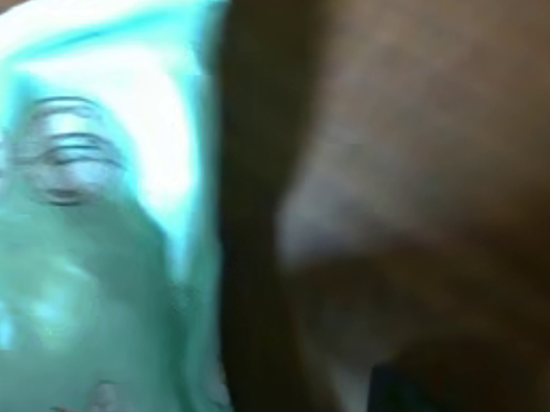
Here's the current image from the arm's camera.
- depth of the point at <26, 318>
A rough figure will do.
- 0.09 m
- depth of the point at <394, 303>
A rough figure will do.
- 0.10 m
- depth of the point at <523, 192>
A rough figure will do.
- 0.09 m
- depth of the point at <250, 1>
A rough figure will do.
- 0.10 m
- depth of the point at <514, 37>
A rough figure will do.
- 0.09 m
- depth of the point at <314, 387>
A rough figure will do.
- 0.11 m
